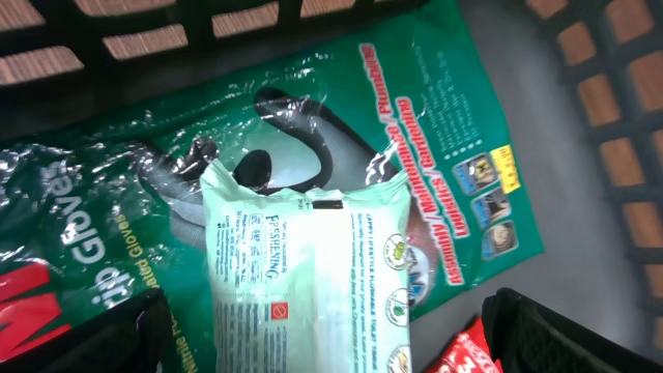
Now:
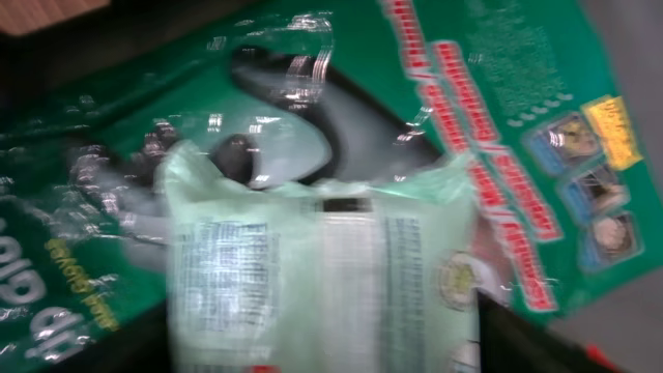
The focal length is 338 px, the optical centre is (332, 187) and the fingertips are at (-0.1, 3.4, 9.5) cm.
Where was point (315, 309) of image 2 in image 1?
[310, 268]
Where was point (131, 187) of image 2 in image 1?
[176, 181]
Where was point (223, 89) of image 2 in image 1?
[249, 116]
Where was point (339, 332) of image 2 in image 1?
[324, 282]
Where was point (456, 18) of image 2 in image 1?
[410, 83]
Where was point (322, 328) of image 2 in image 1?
[314, 280]
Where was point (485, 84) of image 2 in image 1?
[427, 129]
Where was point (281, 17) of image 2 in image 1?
[295, 70]
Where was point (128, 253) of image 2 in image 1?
[174, 229]
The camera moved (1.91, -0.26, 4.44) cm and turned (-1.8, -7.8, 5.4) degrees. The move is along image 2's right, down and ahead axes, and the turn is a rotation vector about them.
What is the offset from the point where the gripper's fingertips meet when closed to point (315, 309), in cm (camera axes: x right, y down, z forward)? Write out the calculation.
In image 1: (310, 268)
Lens distortion: small
Without the rotation = (310, 268) rotated by (1.8, 7.8, -5.4) degrees = (363, 257)
Parallax in y = 257 - 309 = -52 px
Pixels from centre = 257 - 187 = 70 px
Depth = (focal length × move down - pixels from centre × move ahead) / parallax = (338 × (-0.26) - 70 × 4.44) / (-52) = (-87.88 - 310.8) / (-52) = -398.68 / (-52) = 7.7 cm
Right of the camera = (x - centre x) × depth / focal length = (315 - 332) × 7.7 / 338 = -0.4 cm
Down from the camera = (y - centre y) × depth / focal length = (309 - 187) × 7.7 / 338 = 2.8 cm
From the fingertips = (right, down, depth) - fingertips = (-0.4, 2.8, 7.7) - (-0.1, 3.4, 9.5) = (-0.3, -0.6, -1.8) cm
Would the fingertips close on that exact spot? maybe
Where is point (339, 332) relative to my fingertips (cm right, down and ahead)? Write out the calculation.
In image 1: (324, 282)
Lens distortion: small
Without the rotation = (324, 282) rotated by (1.8, 7.8, -5.4) degrees = (378, 269)
Parallax in y = 269 - 332 = -63 px
Pixels from centre = 269 - 187 = 82 px
Depth = (focal length × move down - pixels from centre × move ahead) / parallax = (338 × (-0.26) - 82 × 4.44) / (-63) = (-87.88 - 364.08) / (-63) = -451.96 / (-63) = 7.2 cm
Right of the camera = (x - centre x) × depth / focal length = (339 - 332) × 7.2 / 338 = 0.1 cm
Down from the camera = (y - centre y) × depth / focal length = (332 - 187) × 7.2 / 338 = 3.1 cm
From the fingertips = (right, down, depth) - fingertips = (0.1, 3.1, 7.2) - (-0.1, 3.4, 9.5) = (0.2, -0.3, -2.3) cm
Would the fingertips close on that exact spot? maybe
